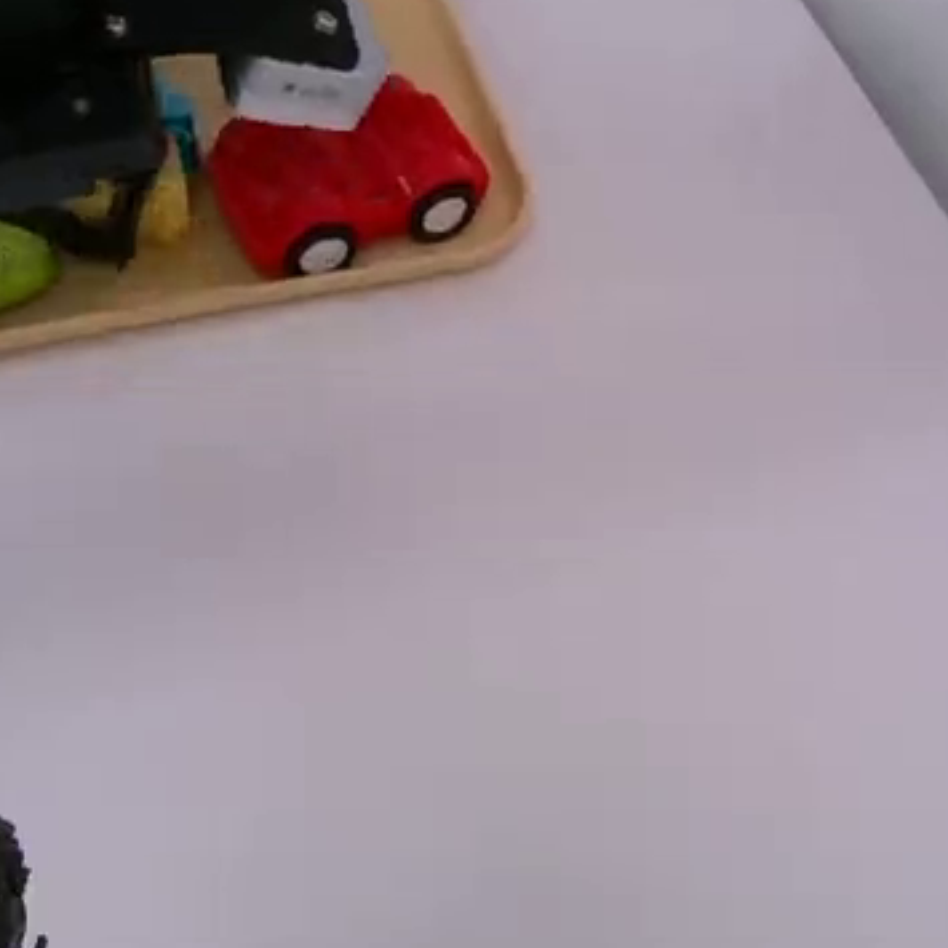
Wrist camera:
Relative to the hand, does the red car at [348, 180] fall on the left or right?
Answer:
left
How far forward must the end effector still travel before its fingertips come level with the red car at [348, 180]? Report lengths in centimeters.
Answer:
about 30.4 cm
